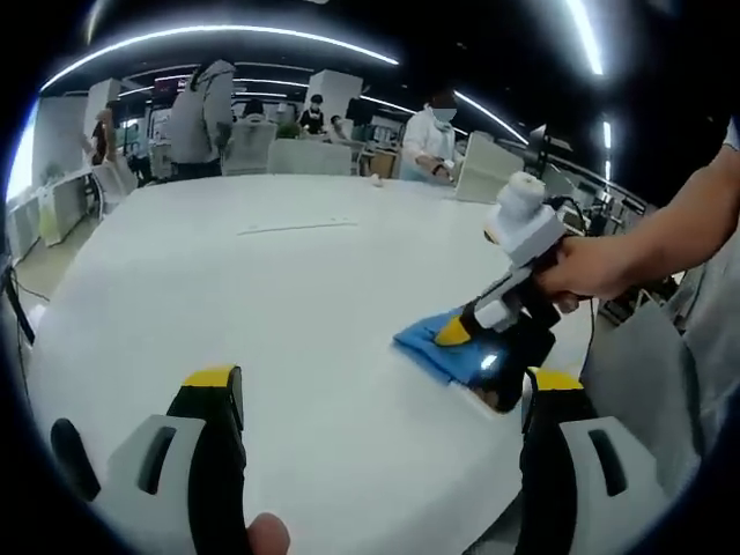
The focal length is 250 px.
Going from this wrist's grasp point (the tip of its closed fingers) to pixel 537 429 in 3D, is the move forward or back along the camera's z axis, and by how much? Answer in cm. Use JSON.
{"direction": "back", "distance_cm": 6.2}

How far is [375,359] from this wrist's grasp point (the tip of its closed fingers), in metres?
0.153

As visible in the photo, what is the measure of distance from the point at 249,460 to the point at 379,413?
13.1cm

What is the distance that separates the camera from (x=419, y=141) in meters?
1.633

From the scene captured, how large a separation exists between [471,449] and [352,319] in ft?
0.715

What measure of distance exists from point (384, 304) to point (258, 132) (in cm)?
134.1

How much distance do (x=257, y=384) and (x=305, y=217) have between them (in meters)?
0.512

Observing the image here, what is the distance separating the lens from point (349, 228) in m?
0.624

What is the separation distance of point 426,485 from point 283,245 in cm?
46.4

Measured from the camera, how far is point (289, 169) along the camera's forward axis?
1210 millimetres

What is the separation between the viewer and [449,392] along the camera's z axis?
0.797 feet

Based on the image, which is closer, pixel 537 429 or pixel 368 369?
pixel 537 429

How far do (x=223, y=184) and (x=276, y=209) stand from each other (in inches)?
20.50

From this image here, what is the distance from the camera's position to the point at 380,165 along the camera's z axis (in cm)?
272.8

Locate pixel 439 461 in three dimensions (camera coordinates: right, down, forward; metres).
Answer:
(0.055, 0.166, 0.170)

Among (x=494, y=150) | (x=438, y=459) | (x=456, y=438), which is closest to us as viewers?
(x=438, y=459)

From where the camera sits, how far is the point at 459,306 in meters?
0.395

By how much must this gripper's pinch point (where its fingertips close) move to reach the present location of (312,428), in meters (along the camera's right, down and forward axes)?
(-0.056, 0.084, 0.059)

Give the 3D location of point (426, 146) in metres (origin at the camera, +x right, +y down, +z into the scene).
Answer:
(0.363, -0.995, 1.655)

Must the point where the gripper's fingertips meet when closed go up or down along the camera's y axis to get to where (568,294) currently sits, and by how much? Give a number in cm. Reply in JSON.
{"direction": "up", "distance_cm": 3.2}

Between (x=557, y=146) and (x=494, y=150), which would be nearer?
(x=494, y=150)

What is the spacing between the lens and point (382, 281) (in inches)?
16.61

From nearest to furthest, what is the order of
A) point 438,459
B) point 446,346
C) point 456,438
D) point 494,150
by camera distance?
point 438,459 → point 456,438 → point 446,346 → point 494,150

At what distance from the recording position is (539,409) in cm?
6.9

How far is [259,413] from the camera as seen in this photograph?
181 millimetres

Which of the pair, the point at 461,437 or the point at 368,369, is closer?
the point at 461,437

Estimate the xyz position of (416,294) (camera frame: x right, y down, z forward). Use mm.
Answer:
(64, 29, 408)
